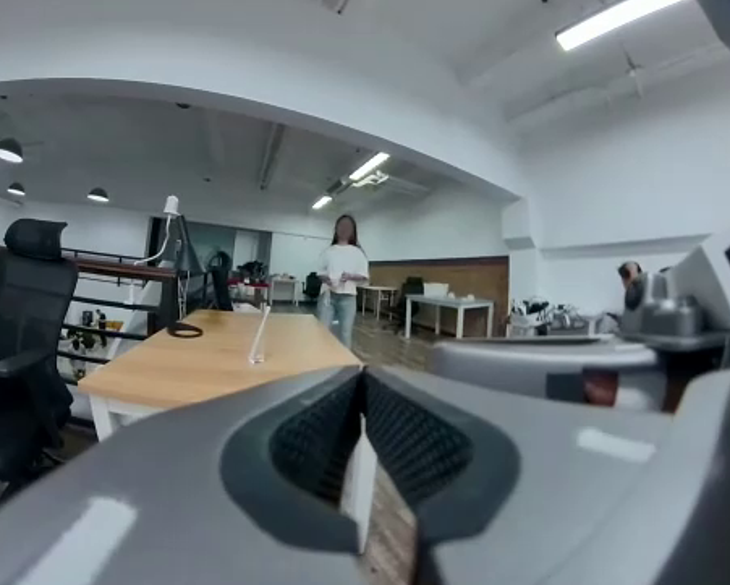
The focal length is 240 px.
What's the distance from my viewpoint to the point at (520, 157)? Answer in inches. roughly 103.9 inches
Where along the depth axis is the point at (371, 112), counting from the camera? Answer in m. roughly 1.591 metres
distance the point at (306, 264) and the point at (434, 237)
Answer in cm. roughly 303.1 centimetres
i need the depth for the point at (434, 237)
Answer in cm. roughly 436.6 centimetres
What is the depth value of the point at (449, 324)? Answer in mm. roughly 4226 millimetres
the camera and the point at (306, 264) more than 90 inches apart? yes
